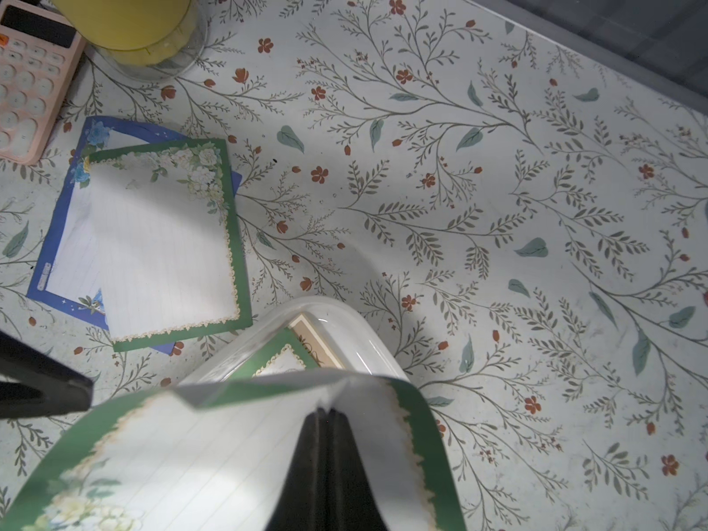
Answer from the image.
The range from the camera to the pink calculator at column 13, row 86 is 250 mm.
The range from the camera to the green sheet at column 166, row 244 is 262 mm.
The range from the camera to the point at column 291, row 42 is 300 mm.
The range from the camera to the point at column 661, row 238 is 321 mm.
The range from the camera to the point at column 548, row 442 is 286 mm.
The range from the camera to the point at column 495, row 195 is 307 mm.
